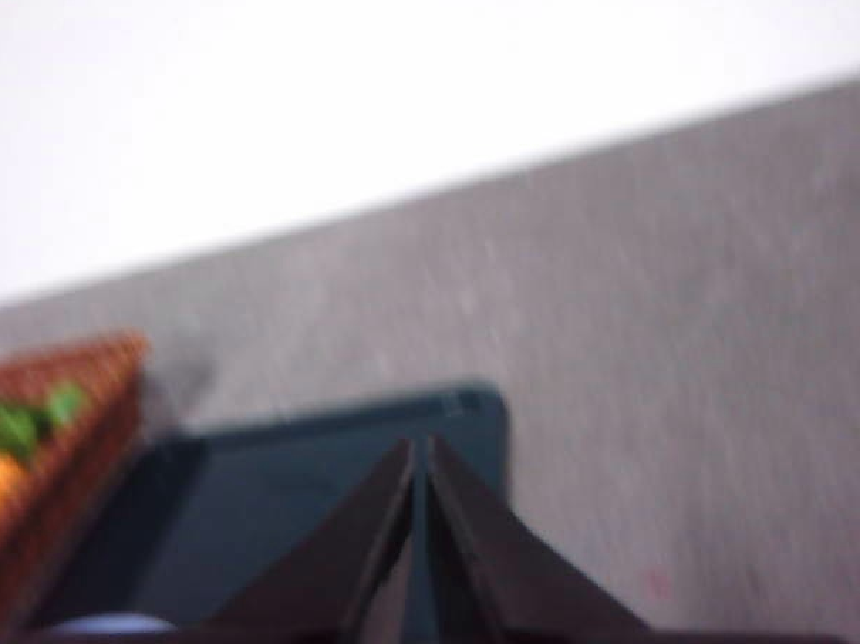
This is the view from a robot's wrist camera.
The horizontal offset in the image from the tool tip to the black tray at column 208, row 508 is 12 centimetres to the left.
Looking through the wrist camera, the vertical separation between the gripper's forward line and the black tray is 17 centimetres down.
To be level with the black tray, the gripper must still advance 19 centimetres.
